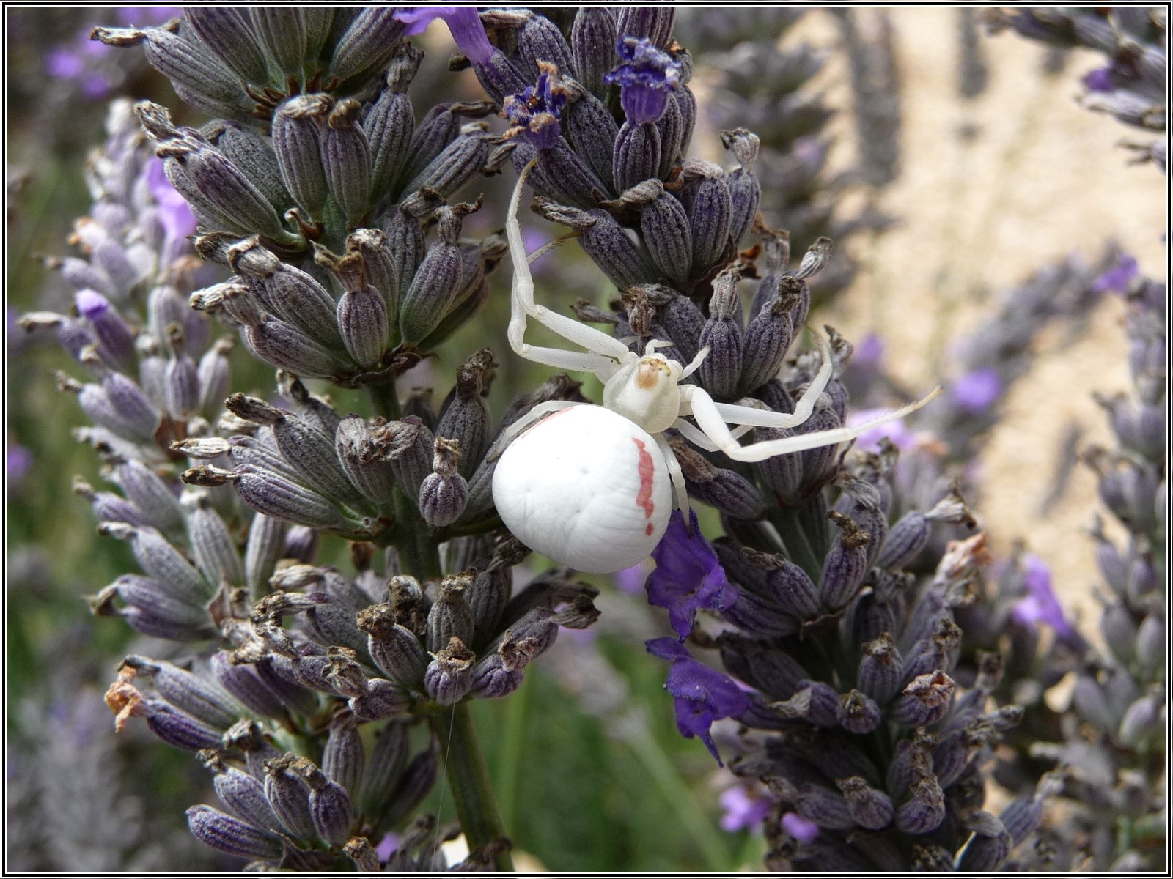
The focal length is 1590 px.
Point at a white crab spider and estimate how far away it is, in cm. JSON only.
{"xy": [619, 441], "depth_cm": 7.4}
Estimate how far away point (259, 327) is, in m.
0.069
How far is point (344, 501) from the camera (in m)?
0.073
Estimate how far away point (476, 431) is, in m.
0.074
